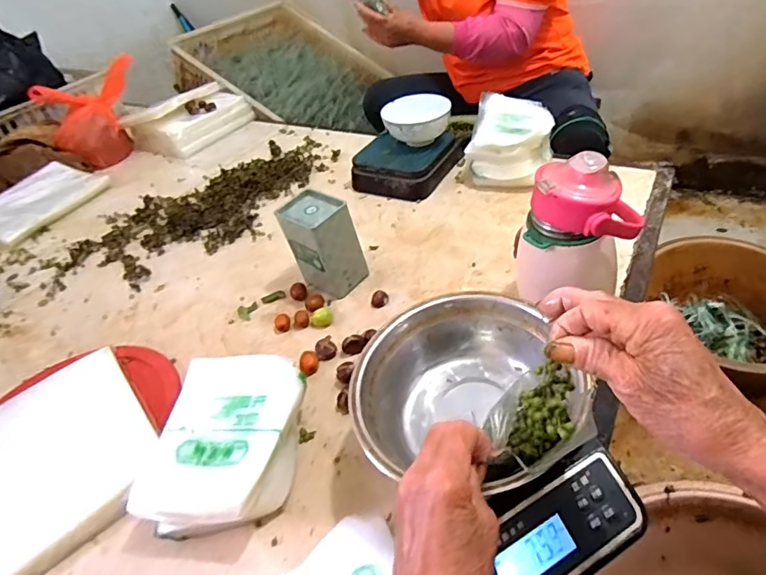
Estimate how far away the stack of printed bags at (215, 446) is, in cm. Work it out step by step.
Endpoints: (214, 357), (214, 530)
Physical size ≈ 15.8 cm
Apparent size = 530 - 357 = 173 px
Focal length ≈ 500 px
Depth = focal length * physical size / apparent size = 500 * 15.8 / 173 = 45.7 cm
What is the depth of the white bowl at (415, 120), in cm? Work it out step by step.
Endpoints: (380, 115), (451, 115)
Physical size ≈ 12.4 cm
Apparent size = 451 - 380 = 71 px
Depth = focal length * physical size / apparent size = 500 * 12.4 / 71 = 87.3 cm
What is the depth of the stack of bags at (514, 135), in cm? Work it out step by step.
Endpoints: (504, 95), (504, 188)
Physical size ≈ 15.4 cm
Apparent size = 188 - 95 = 93 px
Depth = focal length * physical size / apparent size = 500 * 15.4 / 93 = 82.8 cm
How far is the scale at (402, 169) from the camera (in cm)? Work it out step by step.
Endpoints: (352, 161), (463, 156)
Physical size ≈ 19.1 cm
Apparent size = sqrt((463 - 352)^2 + (161 - 156)^2) = 111 px
Depth = focal length * physical size / apparent size = 500 * 19.1 / 111 = 86.0 cm
